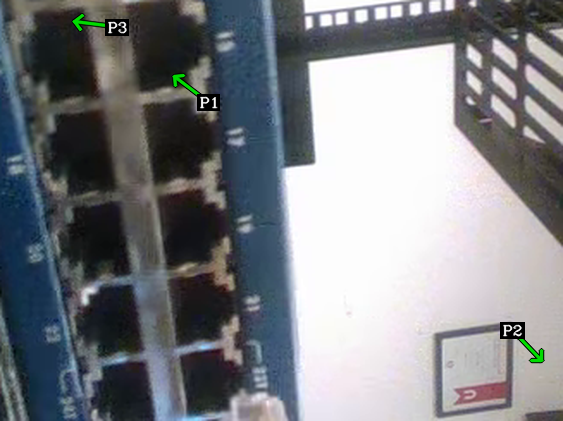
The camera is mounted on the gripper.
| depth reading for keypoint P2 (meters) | 5.9 |
